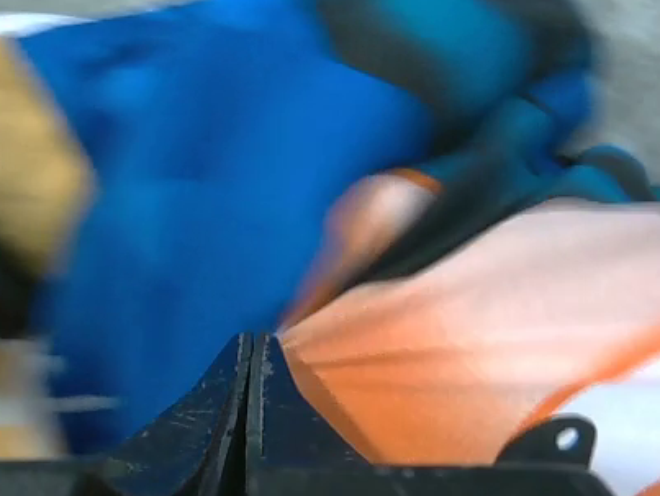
Does the point at (45, 349) lie farther from the camera than the point at (149, 459)? (Y/N) Answer: Y.
From the camera's point of view, is the point at (40, 359) or the point at (74, 5) farther away? Answer: The point at (74, 5).
the point at (125, 465) vs the point at (41, 351), which is further away Answer: The point at (41, 351).
Checking: how far is the point at (79, 329) from my camera right now? (in centimeters) Answer: ~18.1 centimeters.
